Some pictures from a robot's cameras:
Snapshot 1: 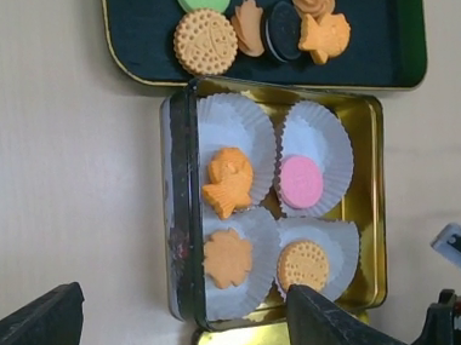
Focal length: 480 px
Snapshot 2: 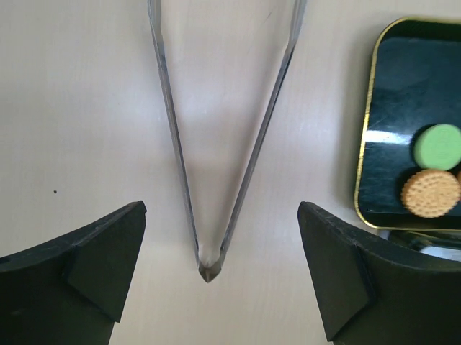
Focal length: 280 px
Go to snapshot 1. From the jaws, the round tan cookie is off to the right as seen in the photo.
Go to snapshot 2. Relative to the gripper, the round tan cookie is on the right.
